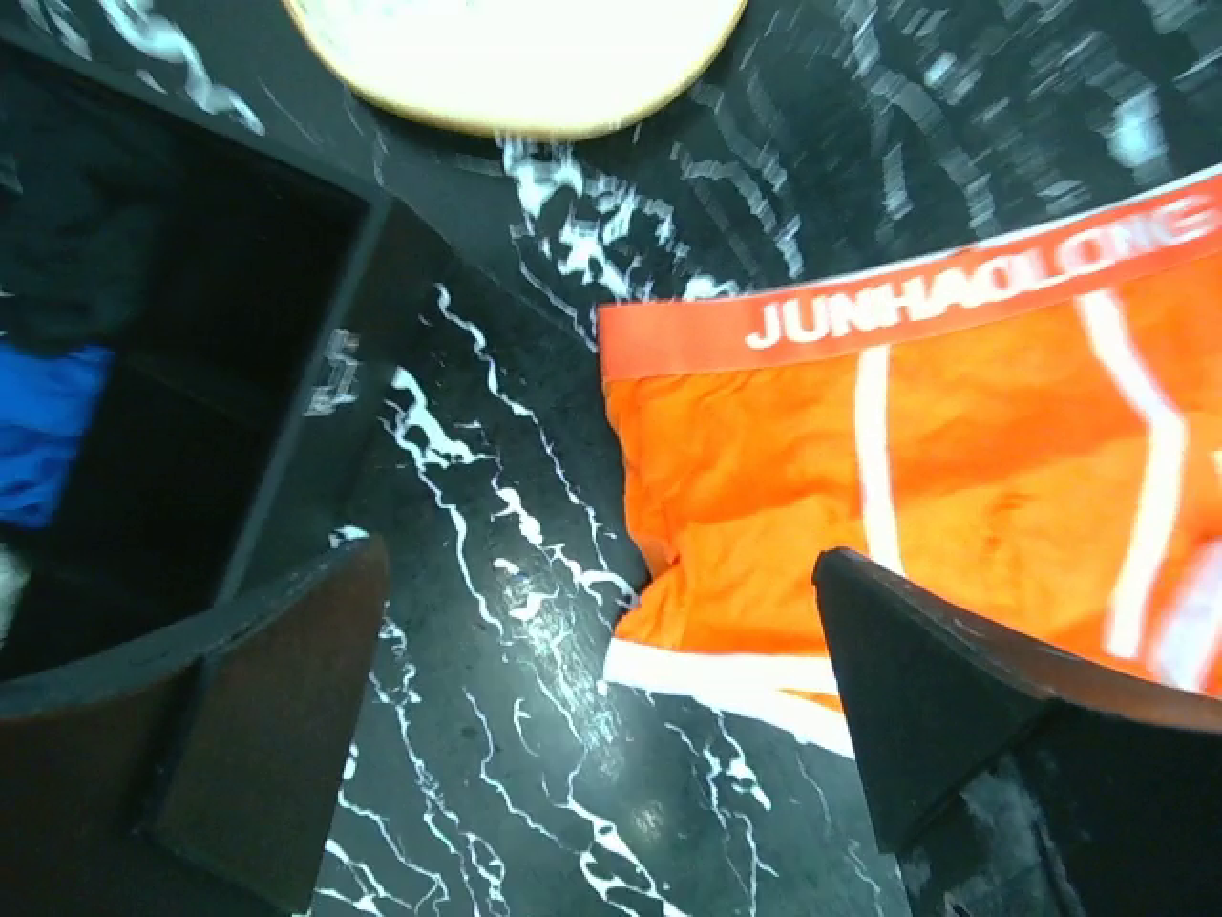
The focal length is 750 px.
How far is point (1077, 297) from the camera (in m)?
0.302
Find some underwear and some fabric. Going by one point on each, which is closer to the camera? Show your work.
Underwear: pixel (990, 415), depth ≈ 30.3 cm
Fabric: pixel (48, 396), depth ≈ 27.1 cm
Compare the depths: 27.1 < 30.3
Closer to the camera: fabric
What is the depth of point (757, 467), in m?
0.305
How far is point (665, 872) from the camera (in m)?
0.332
